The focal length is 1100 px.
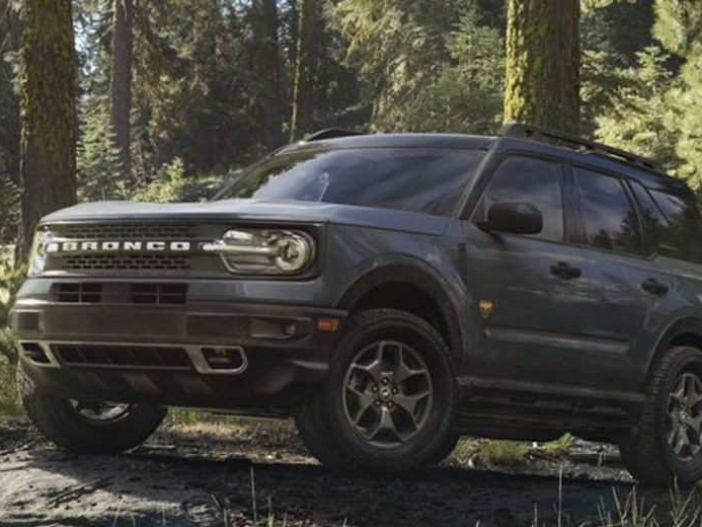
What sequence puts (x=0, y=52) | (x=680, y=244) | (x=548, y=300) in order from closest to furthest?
(x=548, y=300)
(x=680, y=244)
(x=0, y=52)

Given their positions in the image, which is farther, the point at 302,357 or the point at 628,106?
the point at 628,106

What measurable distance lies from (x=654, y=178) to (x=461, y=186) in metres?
2.23

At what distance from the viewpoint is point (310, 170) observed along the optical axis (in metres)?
6.36

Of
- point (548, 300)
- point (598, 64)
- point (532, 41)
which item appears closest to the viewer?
point (548, 300)

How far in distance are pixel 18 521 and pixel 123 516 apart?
44cm

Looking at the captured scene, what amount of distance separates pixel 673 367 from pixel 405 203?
2.33 meters

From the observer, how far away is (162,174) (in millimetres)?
35599

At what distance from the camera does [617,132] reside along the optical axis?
2390 cm

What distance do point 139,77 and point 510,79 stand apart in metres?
27.6

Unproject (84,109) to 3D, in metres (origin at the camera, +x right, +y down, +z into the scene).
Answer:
(-12.98, -7.48, 53.73)

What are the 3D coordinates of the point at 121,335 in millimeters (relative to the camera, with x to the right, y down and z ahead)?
(-1075, 338, 5153)

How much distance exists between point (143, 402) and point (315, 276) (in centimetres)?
111

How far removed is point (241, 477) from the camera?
18.3 ft

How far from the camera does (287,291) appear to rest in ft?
16.6

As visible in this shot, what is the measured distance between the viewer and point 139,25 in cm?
3582

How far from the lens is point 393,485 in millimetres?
5465

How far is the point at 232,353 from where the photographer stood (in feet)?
16.4

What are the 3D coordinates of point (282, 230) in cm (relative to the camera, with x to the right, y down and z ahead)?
(-32, -15, 515)

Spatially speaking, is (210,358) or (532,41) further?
(532,41)

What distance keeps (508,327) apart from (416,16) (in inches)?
1266

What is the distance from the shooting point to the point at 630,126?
23.3 meters
